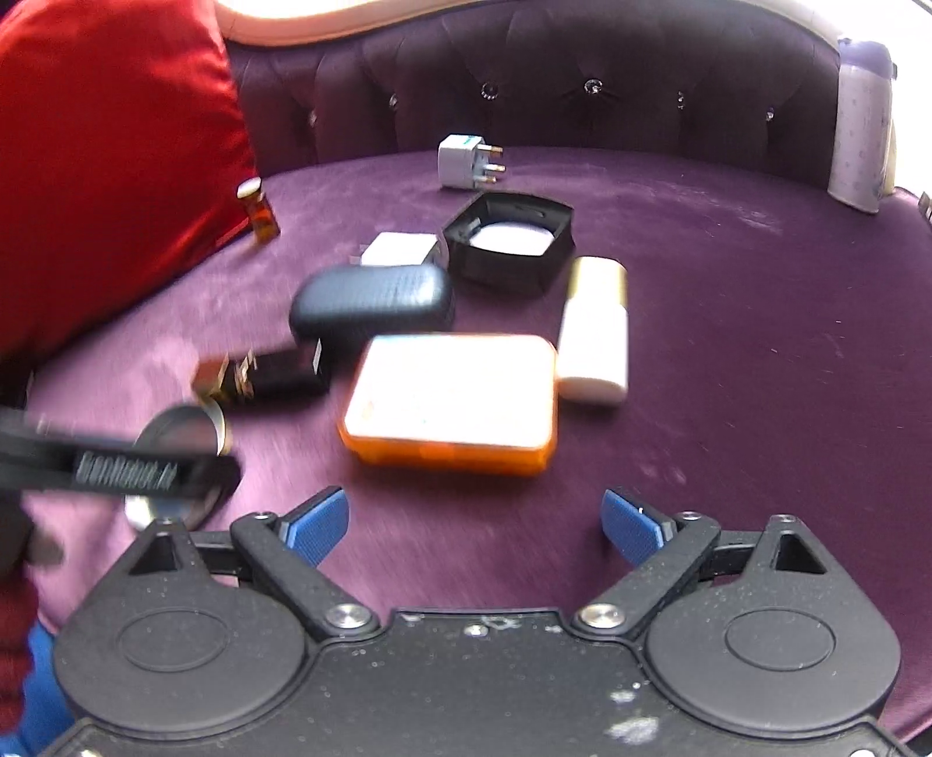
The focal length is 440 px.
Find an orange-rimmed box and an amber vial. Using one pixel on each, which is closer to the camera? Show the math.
Orange-rimmed box: pixel (435, 400), depth ≈ 16.8 cm
Amber vial: pixel (250, 193), depth ≈ 28.0 cm
Comparison: 16.8 < 28.0
Answer: orange-rimmed box
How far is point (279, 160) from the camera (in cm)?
42.0
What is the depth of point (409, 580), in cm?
15.1
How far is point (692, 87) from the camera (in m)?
0.309
